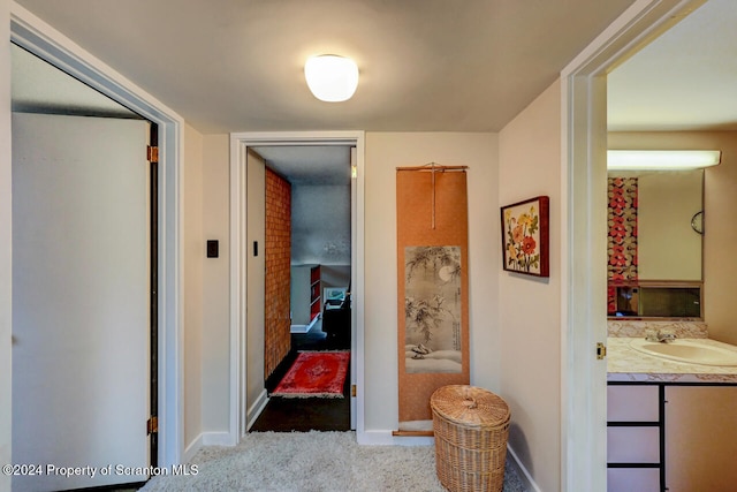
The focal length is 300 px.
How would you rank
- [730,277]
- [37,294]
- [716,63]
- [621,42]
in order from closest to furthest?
[621,42], [716,63], [37,294], [730,277]

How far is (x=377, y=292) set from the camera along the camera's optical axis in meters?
2.15

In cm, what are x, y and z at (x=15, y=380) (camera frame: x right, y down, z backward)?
(-184, 70, -158)

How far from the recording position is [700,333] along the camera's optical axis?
1942 millimetres

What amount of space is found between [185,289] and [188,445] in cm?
101

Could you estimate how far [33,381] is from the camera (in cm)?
161

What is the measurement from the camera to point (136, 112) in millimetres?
1681

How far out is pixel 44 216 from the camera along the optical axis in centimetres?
161

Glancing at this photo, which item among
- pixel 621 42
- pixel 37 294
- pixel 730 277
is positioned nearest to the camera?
pixel 621 42

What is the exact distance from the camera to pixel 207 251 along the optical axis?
2131 millimetres

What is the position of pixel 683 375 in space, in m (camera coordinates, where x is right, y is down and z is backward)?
(1.51, 0.62, -1.45)

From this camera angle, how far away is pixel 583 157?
4.37 feet

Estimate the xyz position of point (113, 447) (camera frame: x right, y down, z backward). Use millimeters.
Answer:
(-1450, 1146, -1720)

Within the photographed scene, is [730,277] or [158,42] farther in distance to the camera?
[730,277]

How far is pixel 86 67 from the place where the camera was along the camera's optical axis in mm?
1263

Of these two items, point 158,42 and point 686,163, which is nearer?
point 158,42

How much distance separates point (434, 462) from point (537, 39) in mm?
2312

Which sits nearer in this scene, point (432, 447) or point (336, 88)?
point (336, 88)

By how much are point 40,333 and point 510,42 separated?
8.68 feet

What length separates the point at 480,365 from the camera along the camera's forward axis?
6.99 ft

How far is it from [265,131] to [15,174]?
131 centimetres

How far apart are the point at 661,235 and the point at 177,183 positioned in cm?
314

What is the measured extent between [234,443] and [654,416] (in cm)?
248
